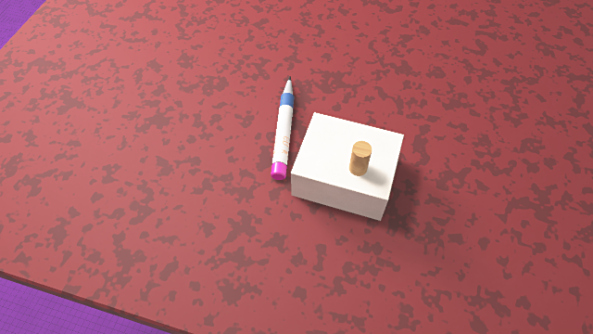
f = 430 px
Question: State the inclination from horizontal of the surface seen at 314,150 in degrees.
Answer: 0

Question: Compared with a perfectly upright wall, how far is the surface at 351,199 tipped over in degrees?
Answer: 0

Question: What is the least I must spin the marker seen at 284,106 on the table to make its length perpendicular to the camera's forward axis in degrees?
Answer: 85

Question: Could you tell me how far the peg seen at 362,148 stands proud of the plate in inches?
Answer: 1

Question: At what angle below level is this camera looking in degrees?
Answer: 58

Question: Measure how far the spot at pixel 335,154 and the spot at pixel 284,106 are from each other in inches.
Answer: 3

